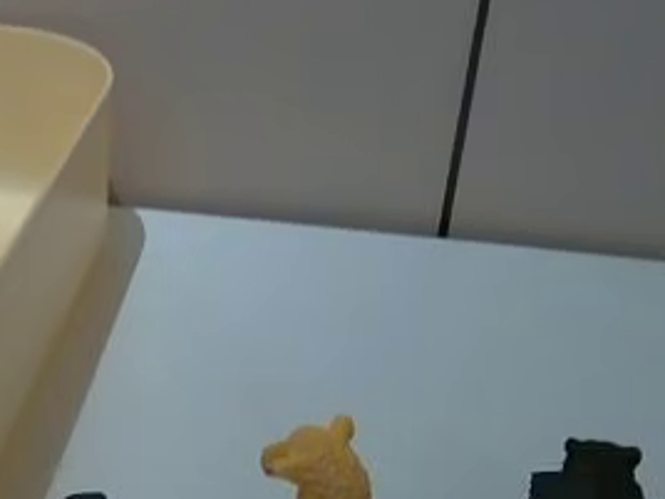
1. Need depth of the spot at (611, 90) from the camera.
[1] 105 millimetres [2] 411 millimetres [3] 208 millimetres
[2]
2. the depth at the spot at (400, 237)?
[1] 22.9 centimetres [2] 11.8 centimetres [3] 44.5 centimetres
[3]
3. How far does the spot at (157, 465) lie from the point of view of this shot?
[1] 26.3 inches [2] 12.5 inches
[2]
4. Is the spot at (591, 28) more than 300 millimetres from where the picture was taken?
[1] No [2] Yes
[2]
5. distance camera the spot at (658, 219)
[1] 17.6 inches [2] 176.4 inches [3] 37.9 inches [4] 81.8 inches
[1]
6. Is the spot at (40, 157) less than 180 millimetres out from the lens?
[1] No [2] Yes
[1]
